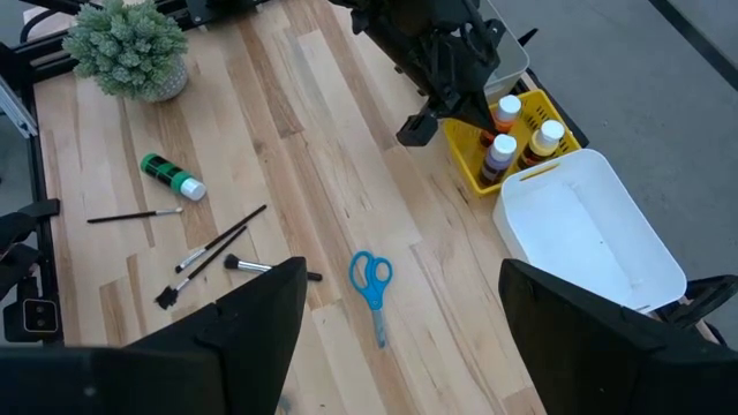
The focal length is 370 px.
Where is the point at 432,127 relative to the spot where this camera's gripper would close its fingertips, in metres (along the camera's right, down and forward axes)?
(0.062, -0.112, 0.319)

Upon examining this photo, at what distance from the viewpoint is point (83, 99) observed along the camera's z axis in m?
0.626

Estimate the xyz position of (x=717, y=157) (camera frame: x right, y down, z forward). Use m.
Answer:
(1.361, -0.201, 1.449)

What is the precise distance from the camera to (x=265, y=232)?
53.0 centimetres

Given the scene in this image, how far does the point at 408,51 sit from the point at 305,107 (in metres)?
0.241

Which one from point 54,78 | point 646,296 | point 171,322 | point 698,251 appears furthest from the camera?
point 698,251

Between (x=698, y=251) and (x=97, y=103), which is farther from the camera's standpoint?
(x=698, y=251)

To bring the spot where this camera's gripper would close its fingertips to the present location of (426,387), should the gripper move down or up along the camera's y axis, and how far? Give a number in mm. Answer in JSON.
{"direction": "down", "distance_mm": 198}

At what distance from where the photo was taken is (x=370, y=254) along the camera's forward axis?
0.510 metres

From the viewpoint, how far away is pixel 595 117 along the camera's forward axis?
1.540 meters

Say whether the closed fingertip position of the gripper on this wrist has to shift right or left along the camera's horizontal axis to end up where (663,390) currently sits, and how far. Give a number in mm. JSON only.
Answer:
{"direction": "right", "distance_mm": 33}

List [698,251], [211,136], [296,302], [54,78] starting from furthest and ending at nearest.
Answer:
[698,251] → [54,78] → [211,136] → [296,302]

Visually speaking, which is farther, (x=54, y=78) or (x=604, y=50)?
(x=604, y=50)

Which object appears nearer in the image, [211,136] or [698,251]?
[211,136]

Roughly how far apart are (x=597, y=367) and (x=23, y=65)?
0.882m

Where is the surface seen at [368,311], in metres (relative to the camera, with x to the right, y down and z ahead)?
(-0.002, 0.134, 0.485)

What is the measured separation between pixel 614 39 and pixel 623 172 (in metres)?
0.673

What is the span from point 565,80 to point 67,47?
171.3 cm

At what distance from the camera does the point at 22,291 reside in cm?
47.9

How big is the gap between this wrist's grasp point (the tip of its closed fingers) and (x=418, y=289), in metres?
0.397

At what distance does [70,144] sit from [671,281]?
0.857 m

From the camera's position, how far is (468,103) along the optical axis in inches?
17.62

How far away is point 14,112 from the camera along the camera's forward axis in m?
0.586

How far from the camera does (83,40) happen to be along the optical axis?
0.497 m

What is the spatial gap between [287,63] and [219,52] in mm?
127

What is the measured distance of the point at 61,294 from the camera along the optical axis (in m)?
0.512

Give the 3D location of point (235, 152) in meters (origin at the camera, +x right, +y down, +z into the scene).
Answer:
(-0.207, -0.087, 0.577)
